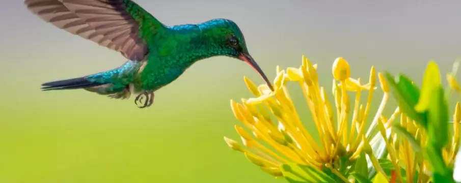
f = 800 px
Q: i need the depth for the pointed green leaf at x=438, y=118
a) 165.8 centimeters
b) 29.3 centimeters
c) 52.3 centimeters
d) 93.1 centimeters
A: b) 29.3 centimeters
